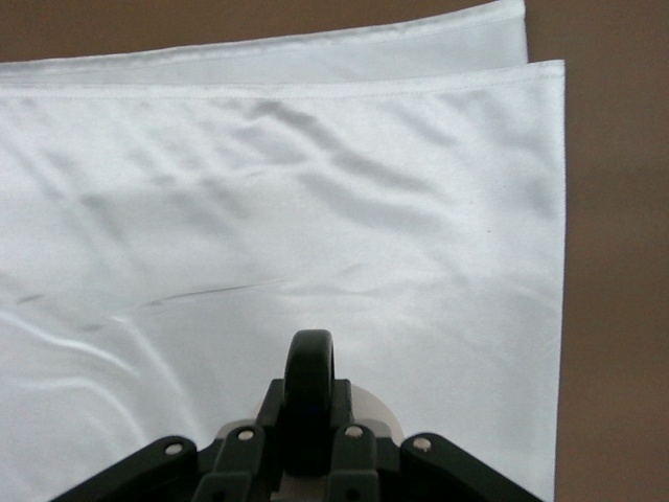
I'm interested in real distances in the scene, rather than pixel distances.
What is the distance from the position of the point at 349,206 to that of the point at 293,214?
0.133 ft

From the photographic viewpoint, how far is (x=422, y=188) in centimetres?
28.2

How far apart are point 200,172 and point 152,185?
3.6 centimetres

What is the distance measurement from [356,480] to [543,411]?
0.918 ft

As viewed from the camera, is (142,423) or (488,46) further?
(142,423)

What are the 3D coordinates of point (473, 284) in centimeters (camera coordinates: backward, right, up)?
(-29.4, 9.9, -2.4)

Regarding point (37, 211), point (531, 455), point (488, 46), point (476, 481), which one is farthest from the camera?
point (531, 455)

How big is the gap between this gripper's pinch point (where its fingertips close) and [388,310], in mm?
145

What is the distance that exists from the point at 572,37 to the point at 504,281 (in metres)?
0.170

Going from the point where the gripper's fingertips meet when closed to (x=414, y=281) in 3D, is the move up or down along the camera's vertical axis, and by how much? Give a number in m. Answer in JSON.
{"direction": "up", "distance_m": 0.038}

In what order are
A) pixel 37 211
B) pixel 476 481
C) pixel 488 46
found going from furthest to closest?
1. pixel 37 211
2. pixel 488 46
3. pixel 476 481

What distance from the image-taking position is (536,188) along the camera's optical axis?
11.02 inches

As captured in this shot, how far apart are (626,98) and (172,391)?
1.278ft

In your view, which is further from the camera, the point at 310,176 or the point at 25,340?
the point at 25,340

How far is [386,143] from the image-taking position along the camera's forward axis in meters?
0.277

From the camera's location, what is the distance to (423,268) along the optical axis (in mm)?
293

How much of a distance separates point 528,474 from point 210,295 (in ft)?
0.940

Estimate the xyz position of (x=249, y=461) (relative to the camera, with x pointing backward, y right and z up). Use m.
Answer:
(-0.103, -0.022, -0.054)

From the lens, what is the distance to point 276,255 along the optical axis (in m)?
0.293

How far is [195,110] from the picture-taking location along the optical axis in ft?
0.907

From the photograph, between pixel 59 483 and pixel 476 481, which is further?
pixel 59 483

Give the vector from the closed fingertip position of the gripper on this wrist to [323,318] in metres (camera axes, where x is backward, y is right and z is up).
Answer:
(-0.137, 0.001, 0.011)

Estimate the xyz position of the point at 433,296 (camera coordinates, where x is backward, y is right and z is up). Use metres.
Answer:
(-0.297, 0.071, -0.032)

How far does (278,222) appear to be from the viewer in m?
0.289

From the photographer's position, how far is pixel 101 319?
0.304 m

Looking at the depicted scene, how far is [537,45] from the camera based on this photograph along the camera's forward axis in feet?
0.874

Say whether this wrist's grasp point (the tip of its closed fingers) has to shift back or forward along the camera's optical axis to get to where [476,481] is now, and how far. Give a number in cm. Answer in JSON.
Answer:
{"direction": "back", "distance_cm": 7.0}
